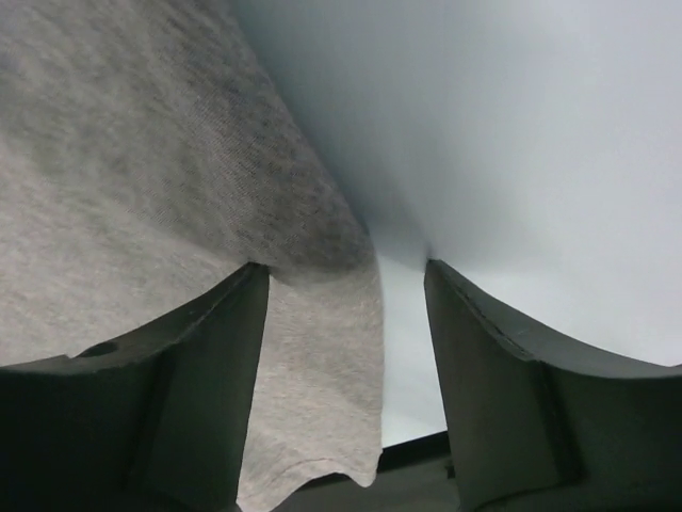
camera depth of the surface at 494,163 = 12.2 centimeters
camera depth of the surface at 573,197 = 12.8 centimeters
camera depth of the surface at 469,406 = 9.7 centimeters
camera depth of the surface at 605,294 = 15.3 centimeters
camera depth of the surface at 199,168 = 12.6 centimeters
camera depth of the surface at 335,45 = 10.4 centimeters
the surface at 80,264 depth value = 14.6 centimeters
